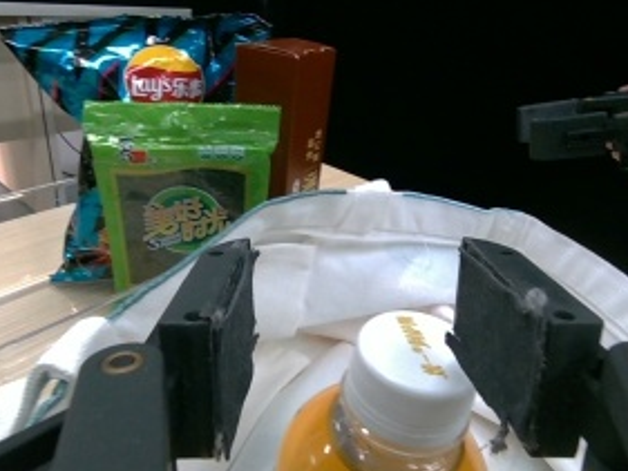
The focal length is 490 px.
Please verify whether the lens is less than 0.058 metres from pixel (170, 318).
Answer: Nope.
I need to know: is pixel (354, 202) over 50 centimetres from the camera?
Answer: Nope.
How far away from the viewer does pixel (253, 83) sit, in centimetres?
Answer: 32.1 centimetres.
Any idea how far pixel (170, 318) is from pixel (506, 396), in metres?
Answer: 0.056 metres.
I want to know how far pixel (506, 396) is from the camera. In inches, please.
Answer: 3.1 inches.
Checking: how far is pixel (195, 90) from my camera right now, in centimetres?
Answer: 34.2 centimetres.
